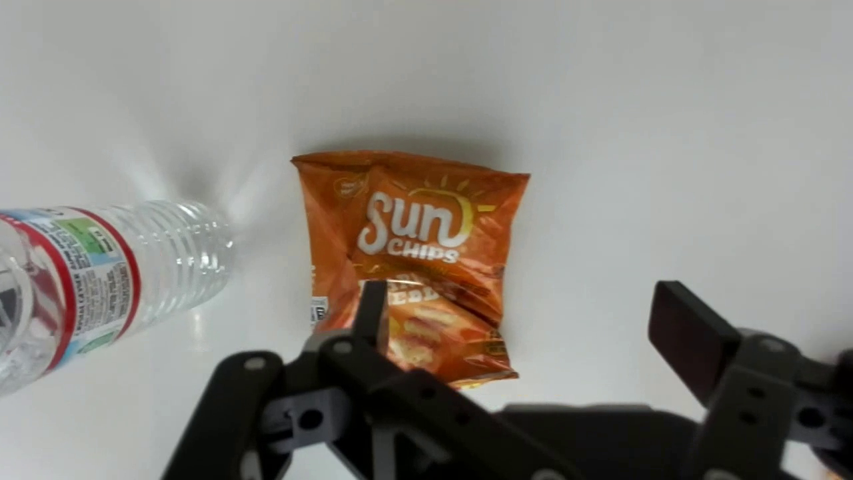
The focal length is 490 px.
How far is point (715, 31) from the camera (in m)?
0.271
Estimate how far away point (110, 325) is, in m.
0.195
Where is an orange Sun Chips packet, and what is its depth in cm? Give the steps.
Position in the image: (414, 264)
Endpoints: (311, 263), (503, 274)
Size in the image = sqrt((503 - 311)^2 + (274 - 263)^2) = 192 px
Physical size ≈ 11.0 cm
Distance = focal length * physical size / size in the image = 490 * 11.0 / 192 = 28.1 cm
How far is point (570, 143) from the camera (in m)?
0.284
